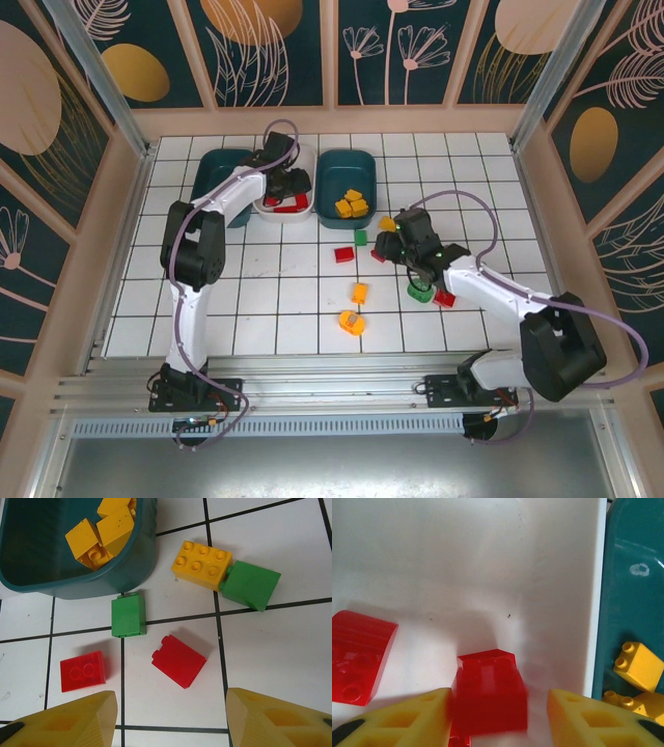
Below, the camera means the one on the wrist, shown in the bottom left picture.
The real-world width of the flat red brick near (83,671) is close to 3 cm.
The distance between the lens and the tilted red brick near (179,660) is 18 cm.
